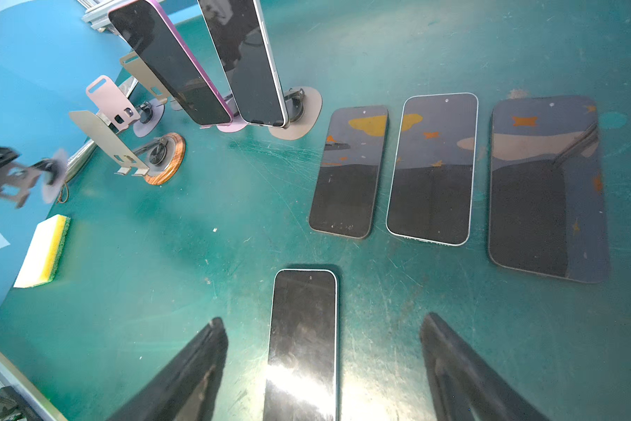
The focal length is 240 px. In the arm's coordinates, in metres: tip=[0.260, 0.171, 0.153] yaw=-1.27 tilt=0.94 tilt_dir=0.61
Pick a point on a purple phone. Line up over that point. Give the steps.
Purple phone: at (140, 19)
Going straight down, the gripper lands at: (374, 313)
Error right in the picture: about -0.191 m
Error up in the picture: about 0.261 m
Picture right, in the arm's axes = (cos(yaw), sin(yaw)) = (cos(-1.27), sin(-1.27)) = (0.296, -0.955)
Picture up, in the arm's axes = (-sin(yaw), cos(yaw)) = (0.955, 0.296)
Move = error right * picture right + error up * picture up = -0.191 * (0.296, -0.955) + 0.261 * (0.955, 0.296) = (0.193, 0.260) m
Goal = tip + move = (0.260, 0.171) + (0.193, 0.260) = (0.453, 0.431) m
Length of the move = sqrt(0.193^2 + 0.260^2) = 0.324 m
Lined up before moving (within 0.02 m)? 0.324 >= 0.02, so no
